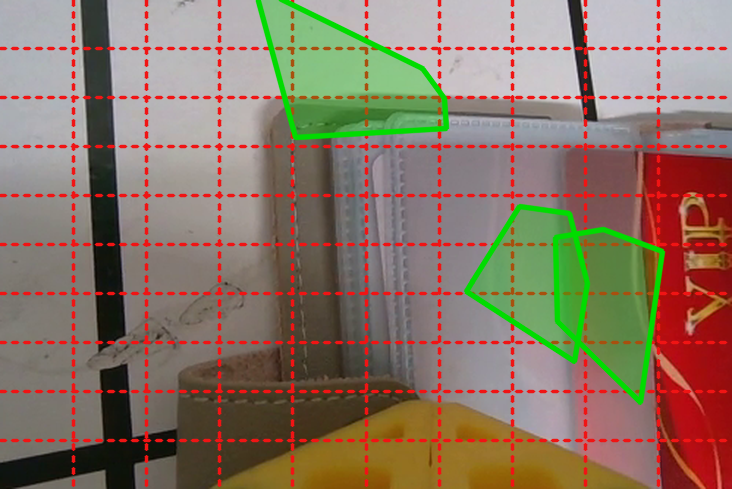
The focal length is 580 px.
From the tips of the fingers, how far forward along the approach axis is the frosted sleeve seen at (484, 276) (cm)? To be level with the frosted sleeve seen at (484, 276), the gripper must still advance 2.0cm.
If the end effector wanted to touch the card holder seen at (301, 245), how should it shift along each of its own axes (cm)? Reaching the card holder seen at (301, 245) means the fingers travel 2.2cm left, 2.4cm up and 1.8cm forward.
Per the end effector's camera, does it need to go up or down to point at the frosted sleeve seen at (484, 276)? In the camera picture, the jaws need to travel toward the frosted sleeve seen at (484, 276) by going up.
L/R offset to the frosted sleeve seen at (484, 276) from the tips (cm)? Centering the tool tip on the frosted sleeve seen at (484, 276) calls for a sideways translation of 1.0cm right.
